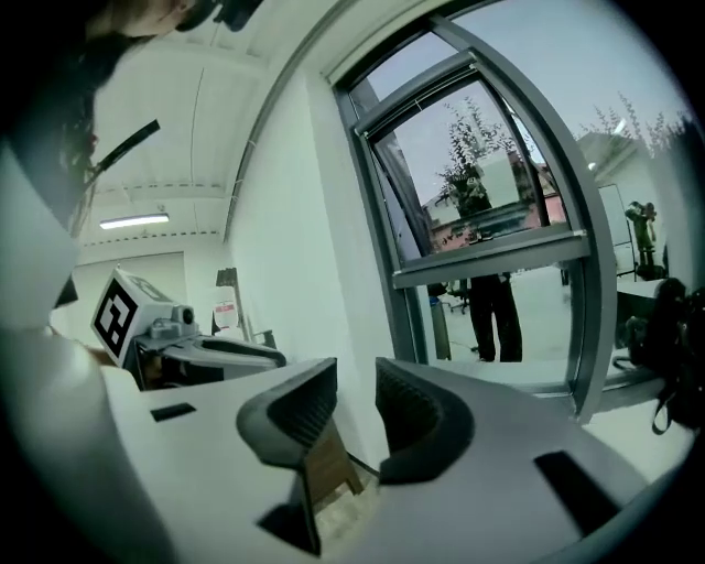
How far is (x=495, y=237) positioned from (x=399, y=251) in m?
0.38

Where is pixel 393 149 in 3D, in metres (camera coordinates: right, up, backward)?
(0.191, 0.601, -0.659)

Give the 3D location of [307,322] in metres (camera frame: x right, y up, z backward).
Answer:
(-0.216, -0.215, -0.769)

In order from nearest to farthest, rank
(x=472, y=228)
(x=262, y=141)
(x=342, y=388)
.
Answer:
(x=472, y=228) → (x=342, y=388) → (x=262, y=141)

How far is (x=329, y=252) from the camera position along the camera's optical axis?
59.1cm

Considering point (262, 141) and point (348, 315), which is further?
point (262, 141)

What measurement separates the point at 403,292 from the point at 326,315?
0.40 meters

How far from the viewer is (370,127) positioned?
2.271ft

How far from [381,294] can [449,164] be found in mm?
602

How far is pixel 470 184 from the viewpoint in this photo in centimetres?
47.5

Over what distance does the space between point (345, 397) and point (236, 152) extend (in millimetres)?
2342

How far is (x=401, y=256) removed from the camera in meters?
0.72

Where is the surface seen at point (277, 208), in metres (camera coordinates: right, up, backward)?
(-0.461, 0.417, -0.922)

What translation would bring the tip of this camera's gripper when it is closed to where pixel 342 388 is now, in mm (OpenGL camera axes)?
(-40, -426, -535)

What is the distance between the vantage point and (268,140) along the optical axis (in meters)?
1.04

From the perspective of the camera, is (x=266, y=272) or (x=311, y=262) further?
(x=266, y=272)

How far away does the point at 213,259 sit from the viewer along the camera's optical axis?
292.0cm

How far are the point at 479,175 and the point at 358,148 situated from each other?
0.61 m

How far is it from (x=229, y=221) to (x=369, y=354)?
344.4 centimetres

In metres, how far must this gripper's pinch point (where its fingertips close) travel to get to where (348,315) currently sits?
0.48

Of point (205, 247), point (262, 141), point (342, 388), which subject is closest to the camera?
point (342, 388)

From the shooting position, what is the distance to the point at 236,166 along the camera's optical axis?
4.972 feet

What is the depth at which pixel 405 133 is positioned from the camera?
1.968 feet

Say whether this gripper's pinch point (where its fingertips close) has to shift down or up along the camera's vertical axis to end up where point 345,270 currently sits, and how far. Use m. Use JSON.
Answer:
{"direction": "up", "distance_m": 0.078}

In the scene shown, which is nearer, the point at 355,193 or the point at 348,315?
the point at 348,315

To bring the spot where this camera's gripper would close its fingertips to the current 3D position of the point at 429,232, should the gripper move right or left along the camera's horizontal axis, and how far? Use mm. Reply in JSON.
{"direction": "right", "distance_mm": 313}

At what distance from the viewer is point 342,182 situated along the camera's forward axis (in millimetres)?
675
